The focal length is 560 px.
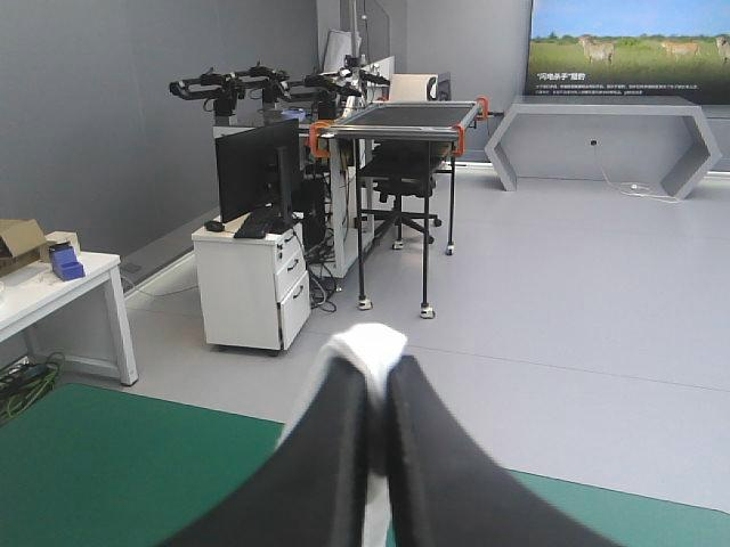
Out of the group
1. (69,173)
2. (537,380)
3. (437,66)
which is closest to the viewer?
(537,380)

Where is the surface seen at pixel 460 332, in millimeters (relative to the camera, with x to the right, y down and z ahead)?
(463, 409, 2712)

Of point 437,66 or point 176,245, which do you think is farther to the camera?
point 437,66

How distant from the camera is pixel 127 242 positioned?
10.476 feet

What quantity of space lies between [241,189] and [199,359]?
79.6 cm

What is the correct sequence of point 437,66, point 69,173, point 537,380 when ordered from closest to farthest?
1. point 537,380
2. point 69,173
3. point 437,66

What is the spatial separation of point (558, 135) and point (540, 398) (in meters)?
3.20

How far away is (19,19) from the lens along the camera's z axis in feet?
7.94

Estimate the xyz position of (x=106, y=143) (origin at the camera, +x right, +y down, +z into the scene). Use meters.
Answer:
(-1.345, -0.546, 2.968)

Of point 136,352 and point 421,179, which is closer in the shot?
point 136,352

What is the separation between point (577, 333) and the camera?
105.80 inches

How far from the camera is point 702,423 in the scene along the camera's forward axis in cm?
207.6

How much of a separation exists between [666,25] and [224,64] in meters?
3.37

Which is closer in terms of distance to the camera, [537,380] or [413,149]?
[537,380]

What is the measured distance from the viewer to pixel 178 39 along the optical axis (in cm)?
343.1

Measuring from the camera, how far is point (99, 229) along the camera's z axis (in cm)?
299.0

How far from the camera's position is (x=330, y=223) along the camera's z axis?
3.23 m

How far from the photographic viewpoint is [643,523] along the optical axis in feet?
2.61

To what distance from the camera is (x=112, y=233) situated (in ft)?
10.09

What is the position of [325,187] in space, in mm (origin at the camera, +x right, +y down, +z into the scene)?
(-217, -339, 3180)

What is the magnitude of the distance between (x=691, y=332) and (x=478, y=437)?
1.35m

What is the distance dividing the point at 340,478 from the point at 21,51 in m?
2.92

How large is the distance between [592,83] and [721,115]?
3.301ft
